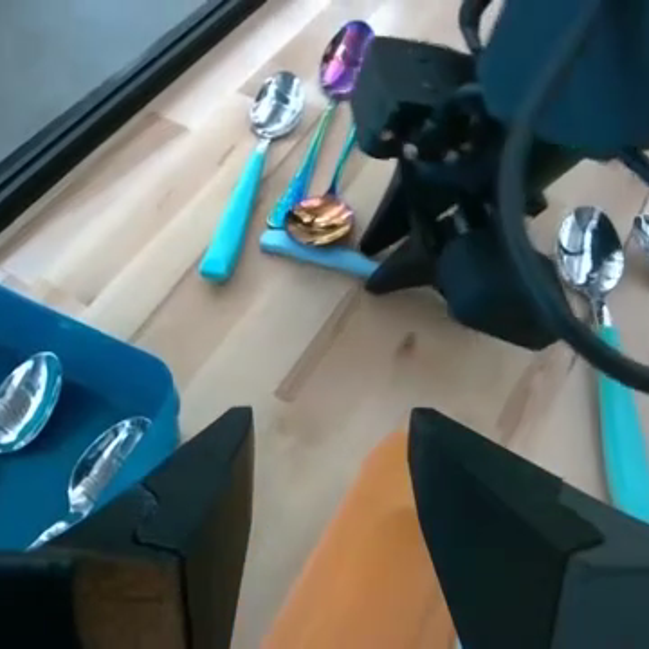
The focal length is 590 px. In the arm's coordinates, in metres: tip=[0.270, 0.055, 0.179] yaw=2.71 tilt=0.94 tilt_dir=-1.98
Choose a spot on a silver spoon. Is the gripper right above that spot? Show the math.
Silver spoon: at (24, 399)
Where the gripper would land: (318, 604)
Error right in the image ~ -0.155 m
Error up in the image ~ 0.100 m
Image right, in the arm's axes = (cos(yaw), sin(yaw)) = (cos(2.71), sin(2.71)) = (-0.908, 0.418)
Image up, in the arm's axes = (-sin(yaw), cos(yaw)) = (-0.418, -0.908)
Move = error right * image right + error up * image up = -0.155 * (-0.908, 0.418) + 0.100 * (-0.418, -0.908) = (0.099, -0.156) m
Goal = tip + move = (0.270, 0.055) + (0.099, -0.156) = (0.369, -0.101) m
Length of the move = sqrt(0.099**2 + (-0.156)**2) = 0.185 m
Lined up (within 0.02 m)? 0.185 >= 0.02, so no
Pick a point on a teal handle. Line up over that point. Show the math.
Teal handle: at (624, 442)
Where the gripper would land: (318, 604)
Error right in the image ~ 0.156 m
Error up in the image ~ 0.071 m
Image right, in the arm's axes = (cos(yaw), sin(yaw)) = (cos(2.71), sin(2.71)) = (-0.908, 0.418)
Image up, in the arm's axes = (-sin(yaw), cos(yaw)) = (-0.418, -0.908)
Move = error right * image right + error up * image up = 0.156 * (-0.908, 0.418) + 0.071 * (-0.418, -0.908) = (-0.171, 0.001) m
Goal = tip + move = (0.270, 0.055) + (-0.171, 0.001) = (0.099, 0.056) m
Length of the move = sqrt((-0.171)**2 + 0.001**2) = 0.171 m
Already lined up (within 0.02 m)? 0.171 >= 0.02, so no
